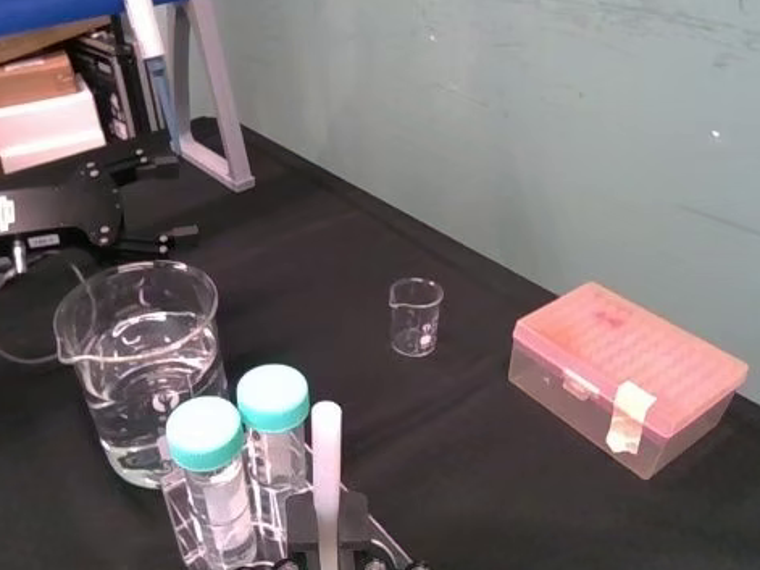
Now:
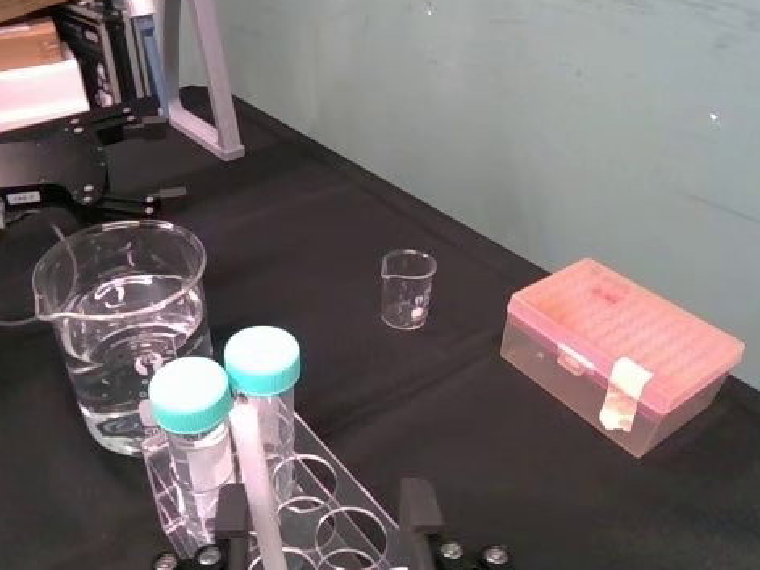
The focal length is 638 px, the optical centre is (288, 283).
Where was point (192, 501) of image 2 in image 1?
[210, 533]
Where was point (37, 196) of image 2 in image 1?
[57, 238]
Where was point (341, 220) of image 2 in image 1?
[350, 248]
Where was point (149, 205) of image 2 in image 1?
[162, 245]
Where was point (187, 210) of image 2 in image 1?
[200, 246]
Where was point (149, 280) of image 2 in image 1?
[164, 317]
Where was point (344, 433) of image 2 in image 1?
[356, 461]
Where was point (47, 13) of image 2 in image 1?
[61, 47]
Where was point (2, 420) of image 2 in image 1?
[27, 455]
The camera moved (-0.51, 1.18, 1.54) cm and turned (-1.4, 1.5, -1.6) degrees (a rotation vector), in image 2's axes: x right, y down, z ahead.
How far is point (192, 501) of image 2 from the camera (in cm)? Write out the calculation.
Match in image 1: (210, 533)
Lens distortion: small
Without the rotation = (210, 533) rotated by (1.4, -1.5, 1.6) degrees = (187, 514)
Shift in y = 514 - 501 = 13 px
Pixels from centre = 514 - 283 = 231 px
Depth = (focal length · move down - pixels from centre · move ahead) / shift = (638 · 1.18 - 231 · 1.54) / 13 = (752.84 - 355.74) / 13 = 397.1 / 13 = 30.5 cm
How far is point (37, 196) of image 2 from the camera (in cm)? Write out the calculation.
Match in image 1: (57, 238)
Lens distortion: small
Without the rotation = (57, 238) rotated by (1.4, -1.5, 1.6) degrees = (39, 215)
Shift in y = 215 - 196 = 19 px
Pixels from centre = 215 - 283 = -68 px
Depth = (focal length · move down - pixels from centre · move ahead) / shift = (638 · 1.18 - (-68) · 1.54) / 19 = (752.84 - (-104.72)) / 19 = 857.56 / 19 = 45.1 cm
